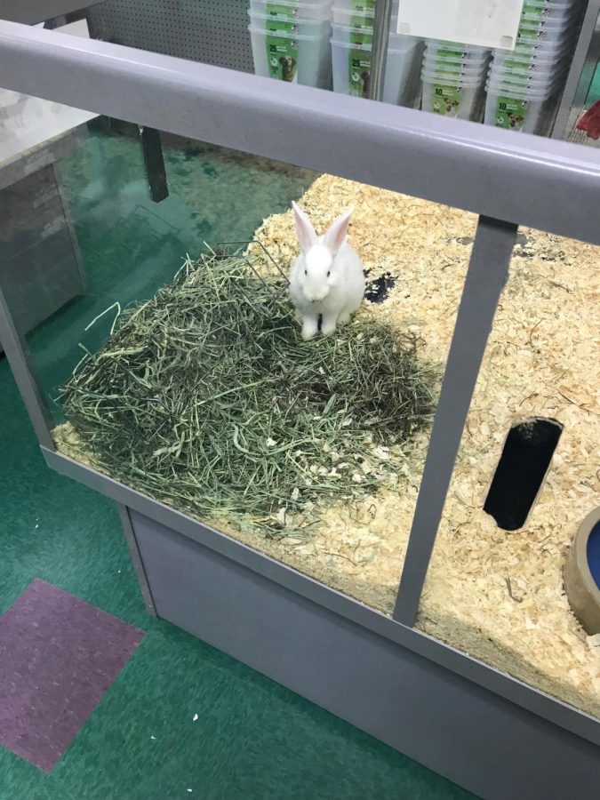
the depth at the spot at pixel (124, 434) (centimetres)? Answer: About 170.6 cm.
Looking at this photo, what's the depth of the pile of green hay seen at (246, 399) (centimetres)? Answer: The depth is 169.6 cm.
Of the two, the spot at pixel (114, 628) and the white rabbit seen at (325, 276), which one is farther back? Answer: the spot at pixel (114, 628)
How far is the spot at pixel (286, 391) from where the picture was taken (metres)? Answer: I'd estimate 1.717 m.
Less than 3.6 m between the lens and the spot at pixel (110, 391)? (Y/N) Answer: Y
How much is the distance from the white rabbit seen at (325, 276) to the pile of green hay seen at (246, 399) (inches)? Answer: roughly 9.9 in
